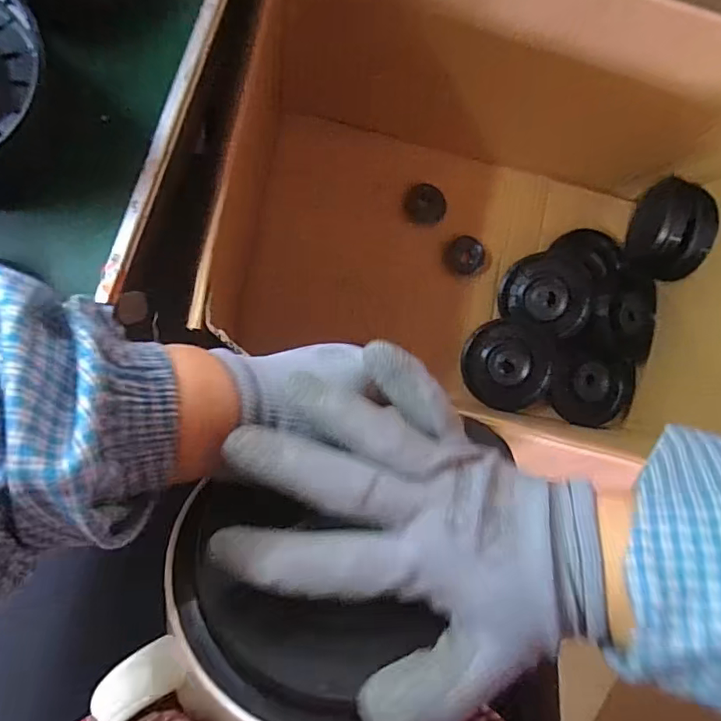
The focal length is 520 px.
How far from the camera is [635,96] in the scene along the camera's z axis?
760 millimetres

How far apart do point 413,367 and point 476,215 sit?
0.667 metres

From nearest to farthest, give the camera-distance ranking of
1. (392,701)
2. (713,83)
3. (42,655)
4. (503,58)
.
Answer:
(392,701)
(42,655)
(713,83)
(503,58)

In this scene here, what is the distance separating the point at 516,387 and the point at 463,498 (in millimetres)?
622

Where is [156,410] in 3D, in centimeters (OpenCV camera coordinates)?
(-7.8, 1.9, 19.8)

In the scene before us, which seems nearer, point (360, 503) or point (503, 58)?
point (360, 503)

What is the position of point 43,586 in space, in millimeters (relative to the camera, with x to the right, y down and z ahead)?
(-184, 131, 299)

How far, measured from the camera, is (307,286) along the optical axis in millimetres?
818

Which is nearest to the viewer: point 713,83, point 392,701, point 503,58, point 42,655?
point 392,701

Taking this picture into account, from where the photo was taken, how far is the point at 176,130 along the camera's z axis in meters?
0.402

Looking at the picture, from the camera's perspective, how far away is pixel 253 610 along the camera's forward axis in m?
0.211

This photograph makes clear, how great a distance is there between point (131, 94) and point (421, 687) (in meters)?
0.496

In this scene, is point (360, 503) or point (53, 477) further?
point (360, 503)

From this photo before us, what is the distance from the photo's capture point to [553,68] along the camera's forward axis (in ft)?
2.601

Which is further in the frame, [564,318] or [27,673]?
[564,318]

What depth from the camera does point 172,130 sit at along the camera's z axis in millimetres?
399

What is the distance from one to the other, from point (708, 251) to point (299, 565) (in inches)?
31.95

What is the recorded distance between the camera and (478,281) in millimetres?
833

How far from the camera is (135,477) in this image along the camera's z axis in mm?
199

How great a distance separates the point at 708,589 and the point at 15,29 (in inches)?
19.01

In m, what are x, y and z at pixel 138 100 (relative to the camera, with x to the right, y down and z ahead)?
(-0.198, -0.232, 0.461)

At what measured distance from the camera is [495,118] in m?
0.855

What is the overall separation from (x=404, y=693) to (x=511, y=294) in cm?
71.2
